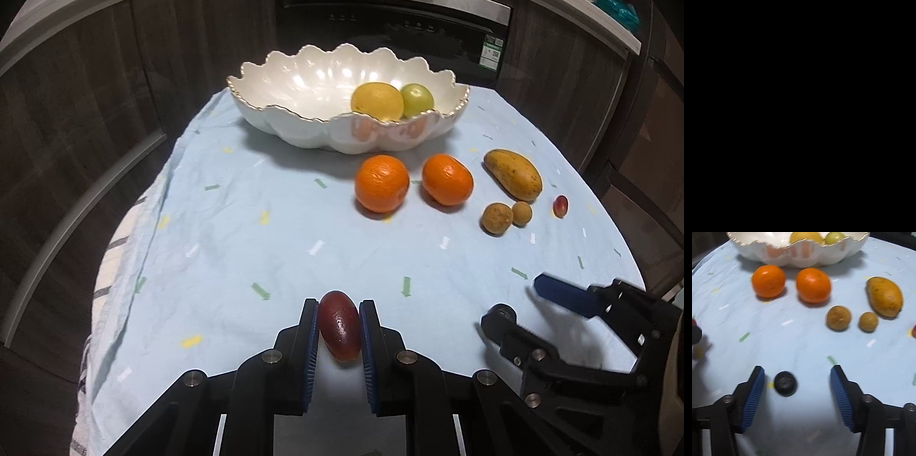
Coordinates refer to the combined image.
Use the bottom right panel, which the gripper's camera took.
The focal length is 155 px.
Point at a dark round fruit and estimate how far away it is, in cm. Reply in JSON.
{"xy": [785, 383], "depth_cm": 12.1}
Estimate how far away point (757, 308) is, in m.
0.19
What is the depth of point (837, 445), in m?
0.09
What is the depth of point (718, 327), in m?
0.17
